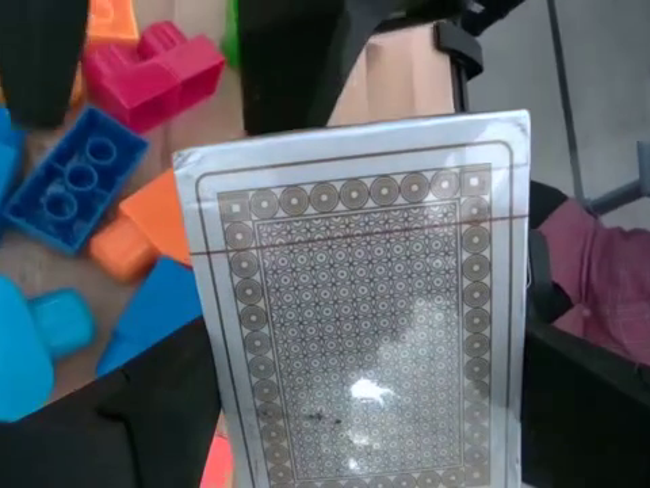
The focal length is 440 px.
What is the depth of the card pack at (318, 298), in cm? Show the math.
True size ≈ 6.0 cm
Edges: (201, 298), (524, 298)
Apparent size = 524 − 201 = 323 px
Distance from the camera = focal length × true size / apparent size = 440 × 6.0 / 323 = 8.2 cm
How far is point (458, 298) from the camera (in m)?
0.082
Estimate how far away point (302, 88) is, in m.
0.107
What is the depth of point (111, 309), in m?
0.206
